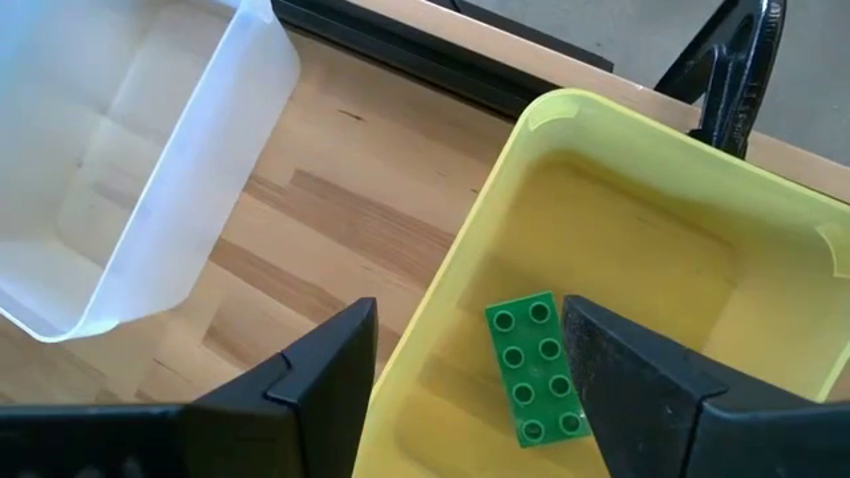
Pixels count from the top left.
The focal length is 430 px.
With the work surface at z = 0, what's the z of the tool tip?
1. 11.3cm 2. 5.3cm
1
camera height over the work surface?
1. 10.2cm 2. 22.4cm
2
